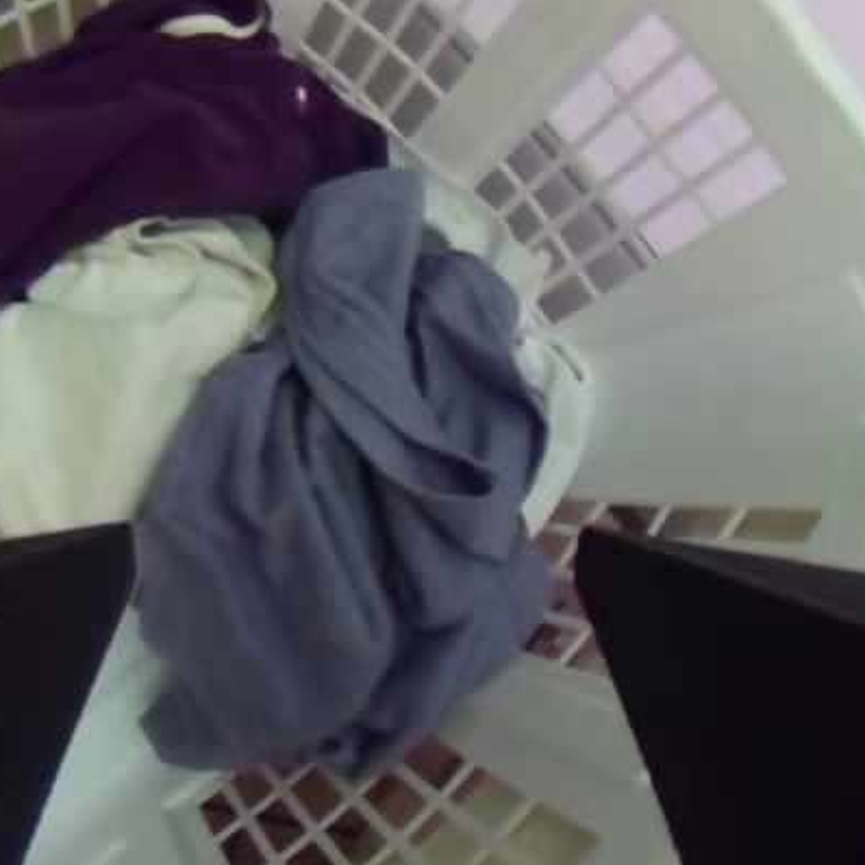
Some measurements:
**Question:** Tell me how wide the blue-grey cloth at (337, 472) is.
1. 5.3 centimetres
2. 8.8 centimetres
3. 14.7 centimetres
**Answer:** 3. 14.7 centimetres

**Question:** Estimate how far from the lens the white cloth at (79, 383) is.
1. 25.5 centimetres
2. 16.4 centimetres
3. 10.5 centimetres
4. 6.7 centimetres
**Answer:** 1. 25.5 centimetres

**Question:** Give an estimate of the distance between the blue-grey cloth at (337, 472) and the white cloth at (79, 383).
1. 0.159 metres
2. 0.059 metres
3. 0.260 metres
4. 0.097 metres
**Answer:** 4. 0.097 metres

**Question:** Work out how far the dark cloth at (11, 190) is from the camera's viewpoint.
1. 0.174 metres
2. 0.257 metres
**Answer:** 2. 0.257 metres

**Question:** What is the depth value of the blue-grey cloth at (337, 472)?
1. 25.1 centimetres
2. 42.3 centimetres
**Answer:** 1. 25.1 centimetres

